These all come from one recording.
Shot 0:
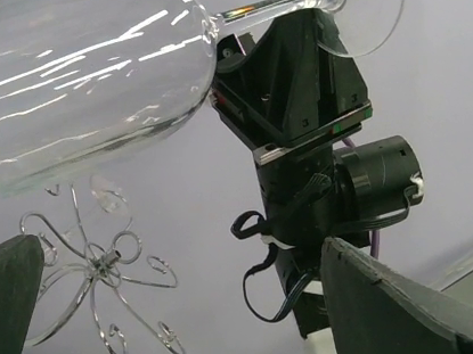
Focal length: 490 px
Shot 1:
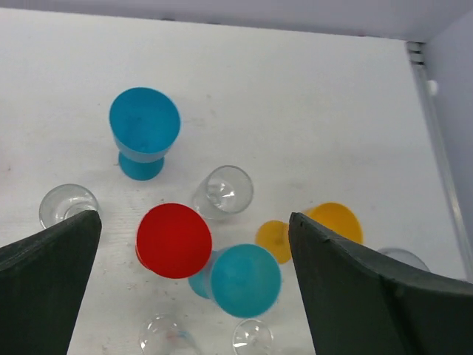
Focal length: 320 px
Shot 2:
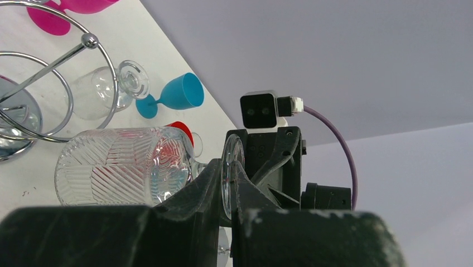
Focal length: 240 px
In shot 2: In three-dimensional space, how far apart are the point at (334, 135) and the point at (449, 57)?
477 millimeters
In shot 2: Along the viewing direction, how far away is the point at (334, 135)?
1077 millimeters
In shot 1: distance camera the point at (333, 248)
101 millimeters
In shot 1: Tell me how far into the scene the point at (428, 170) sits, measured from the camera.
707 millimeters
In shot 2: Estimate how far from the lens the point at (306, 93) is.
900 millimeters
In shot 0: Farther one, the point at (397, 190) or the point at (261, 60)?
the point at (397, 190)
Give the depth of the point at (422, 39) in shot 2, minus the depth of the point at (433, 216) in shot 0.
-188 millimeters
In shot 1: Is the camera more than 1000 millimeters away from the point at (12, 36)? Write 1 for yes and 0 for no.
0
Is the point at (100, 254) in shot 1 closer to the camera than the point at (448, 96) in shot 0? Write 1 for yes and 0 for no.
1
